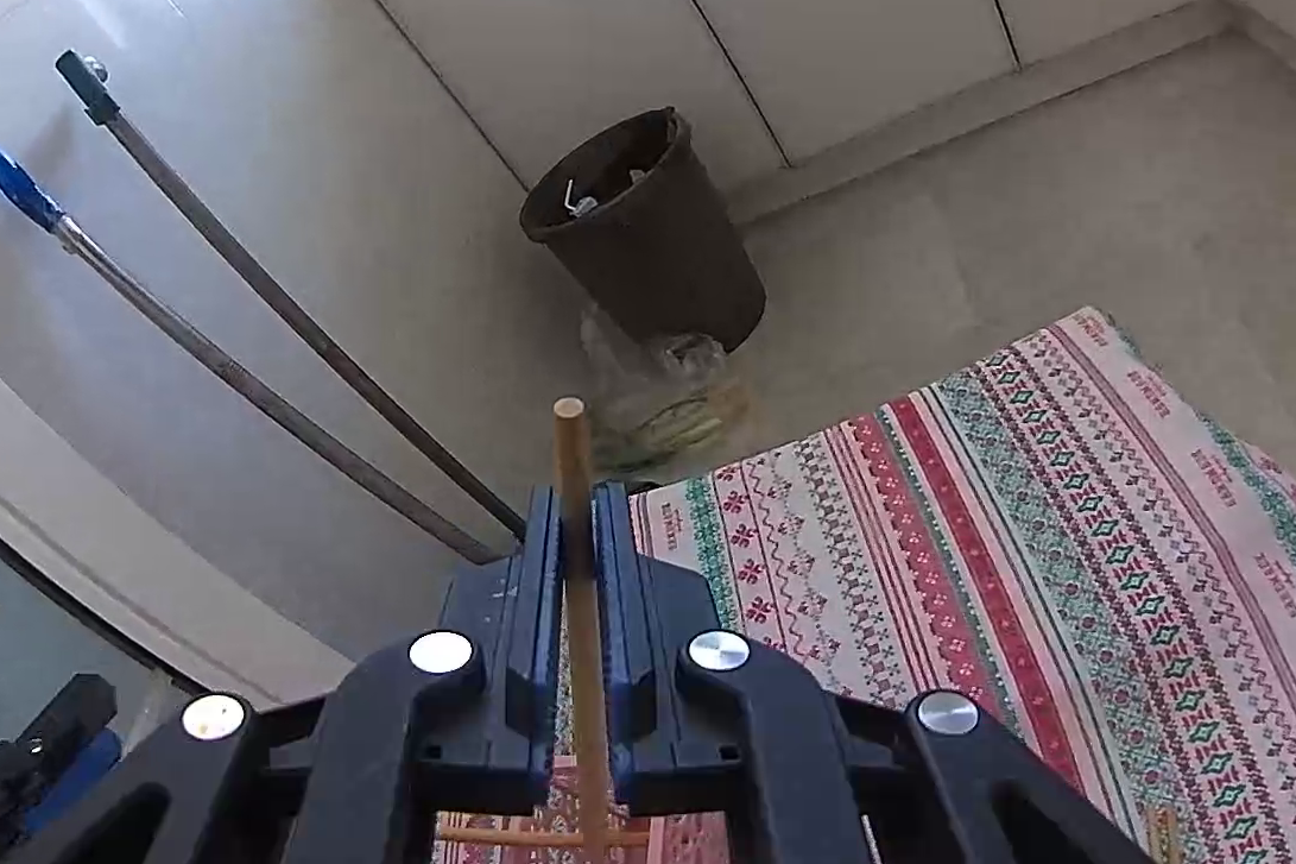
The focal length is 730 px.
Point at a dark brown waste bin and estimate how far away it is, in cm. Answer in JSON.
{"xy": [655, 250], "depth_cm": 91.0}
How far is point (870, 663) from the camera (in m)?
0.331
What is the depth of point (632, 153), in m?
1.056
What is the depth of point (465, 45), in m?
1.051
